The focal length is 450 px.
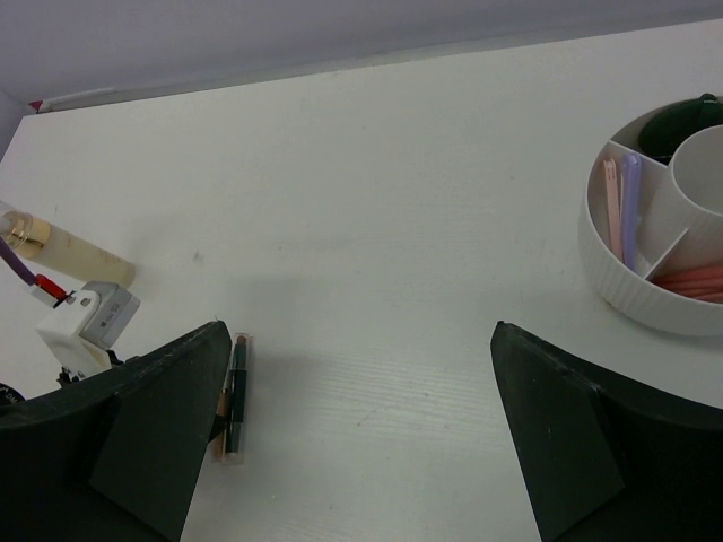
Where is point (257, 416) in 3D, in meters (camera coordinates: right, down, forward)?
(-0.093, 0.136, 0.412)

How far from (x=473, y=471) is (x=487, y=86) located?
37.2 centimetres

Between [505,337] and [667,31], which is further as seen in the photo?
[667,31]

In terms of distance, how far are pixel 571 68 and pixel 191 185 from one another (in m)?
0.45

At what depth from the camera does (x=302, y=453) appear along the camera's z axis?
1.262 ft

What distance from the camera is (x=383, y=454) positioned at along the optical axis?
1.187ft

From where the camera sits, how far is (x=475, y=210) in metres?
0.42

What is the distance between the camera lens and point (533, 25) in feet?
1.58

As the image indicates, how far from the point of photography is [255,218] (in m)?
0.50

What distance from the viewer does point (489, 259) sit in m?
0.39

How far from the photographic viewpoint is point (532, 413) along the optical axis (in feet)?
0.37

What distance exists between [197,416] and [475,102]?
43.7cm

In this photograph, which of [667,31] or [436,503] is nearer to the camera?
[436,503]

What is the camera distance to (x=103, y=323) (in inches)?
11.36

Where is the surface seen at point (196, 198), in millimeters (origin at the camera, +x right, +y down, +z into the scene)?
(-200, -88, 549)

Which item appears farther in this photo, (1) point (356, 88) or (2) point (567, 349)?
(1) point (356, 88)

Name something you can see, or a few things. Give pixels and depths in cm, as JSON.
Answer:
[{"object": "divided bowl", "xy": [633, 296], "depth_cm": 28.6}]

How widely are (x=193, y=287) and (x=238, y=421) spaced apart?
16.7 centimetres
